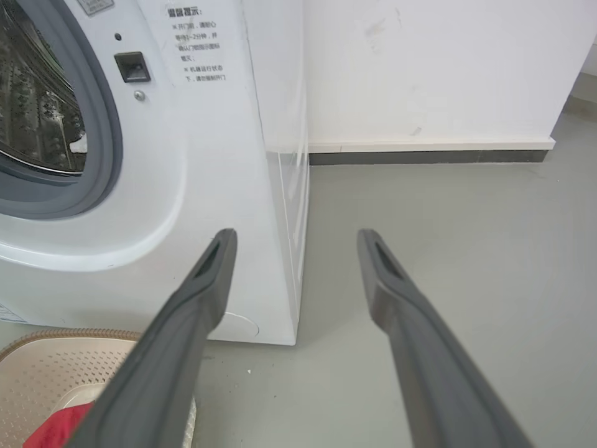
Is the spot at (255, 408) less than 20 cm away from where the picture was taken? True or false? False.
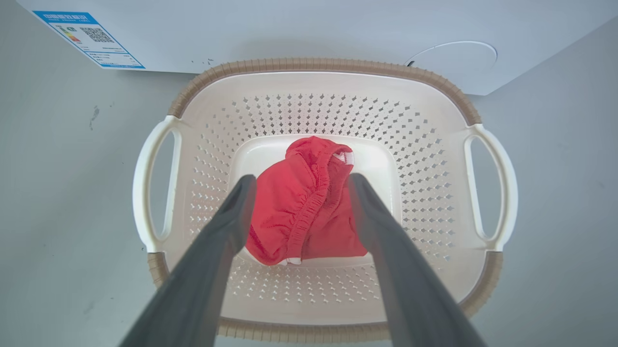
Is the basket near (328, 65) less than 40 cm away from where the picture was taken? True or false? True.
